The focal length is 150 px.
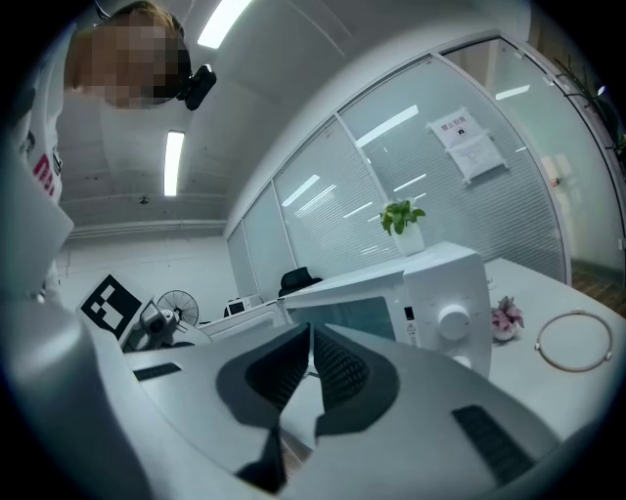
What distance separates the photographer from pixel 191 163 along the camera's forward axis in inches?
79.48

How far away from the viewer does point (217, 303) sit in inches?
100.29

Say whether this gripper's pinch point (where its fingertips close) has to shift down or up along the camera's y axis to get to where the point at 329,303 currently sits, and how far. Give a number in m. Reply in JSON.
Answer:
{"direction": "down", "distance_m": 0.056}

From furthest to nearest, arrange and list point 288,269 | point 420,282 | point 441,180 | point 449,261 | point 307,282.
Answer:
point 288,269
point 307,282
point 441,180
point 420,282
point 449,261

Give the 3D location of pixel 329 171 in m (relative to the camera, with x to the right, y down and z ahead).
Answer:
(0.125, -0.692, 1.204)

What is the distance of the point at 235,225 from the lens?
253.7 cm

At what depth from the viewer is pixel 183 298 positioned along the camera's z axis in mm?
2103

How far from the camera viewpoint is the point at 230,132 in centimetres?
184.1

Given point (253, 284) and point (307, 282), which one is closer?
point (307, 282)

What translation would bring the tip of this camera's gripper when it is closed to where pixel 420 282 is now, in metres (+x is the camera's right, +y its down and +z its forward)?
(0.133, -0.014, 0.046)

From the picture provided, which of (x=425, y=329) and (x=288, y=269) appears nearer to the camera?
(x=425, y=329)

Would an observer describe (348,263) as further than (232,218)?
No

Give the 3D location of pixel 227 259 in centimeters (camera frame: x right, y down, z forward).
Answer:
(-191.1, 20.8, 294.3)

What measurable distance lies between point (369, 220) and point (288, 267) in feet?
3.404

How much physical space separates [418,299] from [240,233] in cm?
275.3

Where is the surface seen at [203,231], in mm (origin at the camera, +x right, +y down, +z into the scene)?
(-2467, -398, 2817)

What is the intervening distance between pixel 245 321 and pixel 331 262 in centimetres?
100.4

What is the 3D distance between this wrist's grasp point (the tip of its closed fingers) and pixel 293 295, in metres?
0.262

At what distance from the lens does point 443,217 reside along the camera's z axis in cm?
71.2

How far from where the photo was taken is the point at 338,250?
1.218 m

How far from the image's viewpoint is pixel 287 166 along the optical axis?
5.064 ft

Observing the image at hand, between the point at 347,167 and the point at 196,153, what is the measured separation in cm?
271.2

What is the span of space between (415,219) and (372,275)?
173mm

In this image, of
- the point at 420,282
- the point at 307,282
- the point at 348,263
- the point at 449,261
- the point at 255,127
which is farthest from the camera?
the point at 255,127

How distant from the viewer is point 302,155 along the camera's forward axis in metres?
1.383

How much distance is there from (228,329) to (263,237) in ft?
5.803

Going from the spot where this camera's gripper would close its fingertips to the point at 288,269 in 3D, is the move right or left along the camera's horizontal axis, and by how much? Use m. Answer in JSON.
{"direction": "left", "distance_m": 0.302}
